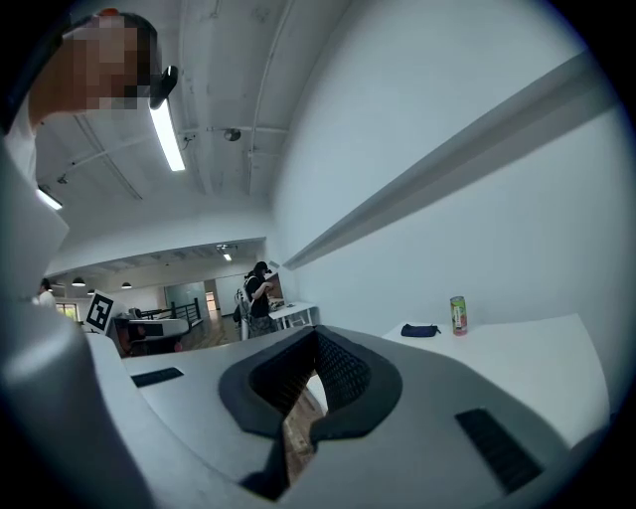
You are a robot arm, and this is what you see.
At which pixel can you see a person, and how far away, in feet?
(261, 292), 6.4 feet
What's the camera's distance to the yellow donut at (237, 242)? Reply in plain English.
I can't spot any yellow donut.
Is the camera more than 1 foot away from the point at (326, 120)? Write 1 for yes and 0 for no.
1
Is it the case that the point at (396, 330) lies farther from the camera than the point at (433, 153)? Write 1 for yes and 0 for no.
1
